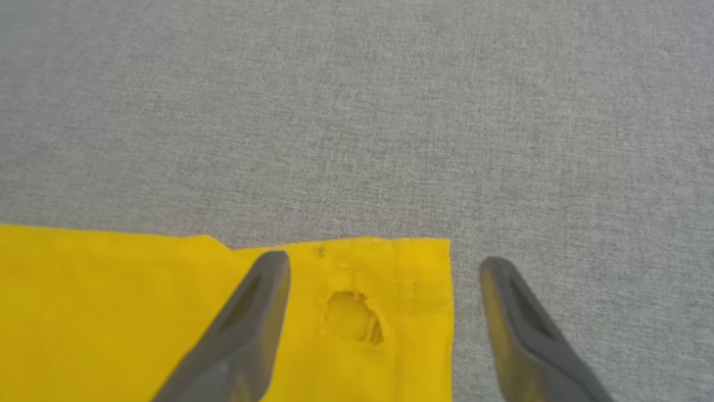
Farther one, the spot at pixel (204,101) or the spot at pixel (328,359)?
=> the spot at pixel (204,101)
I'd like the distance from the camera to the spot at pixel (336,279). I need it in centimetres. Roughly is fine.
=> 16 cm
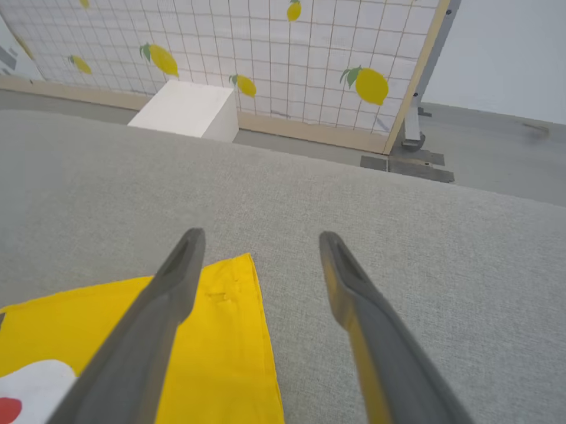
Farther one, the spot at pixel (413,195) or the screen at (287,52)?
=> the screen at (287,52)
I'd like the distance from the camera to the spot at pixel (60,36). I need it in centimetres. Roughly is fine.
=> 81 cm
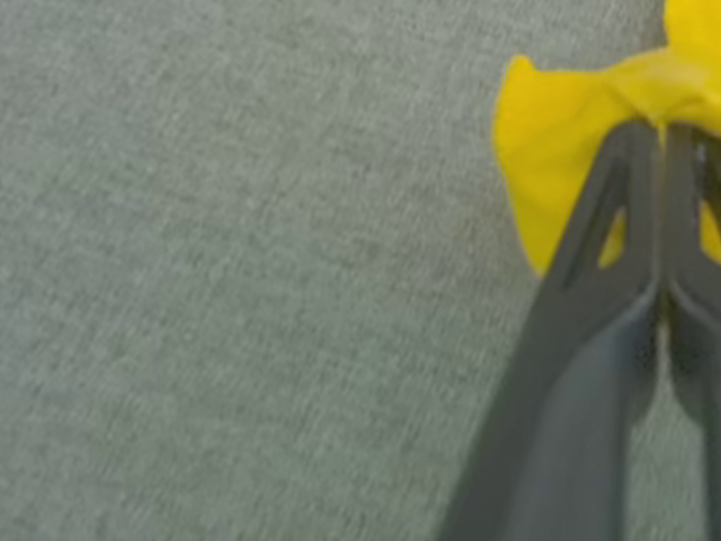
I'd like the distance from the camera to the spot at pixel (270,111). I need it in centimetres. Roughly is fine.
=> 18 cm
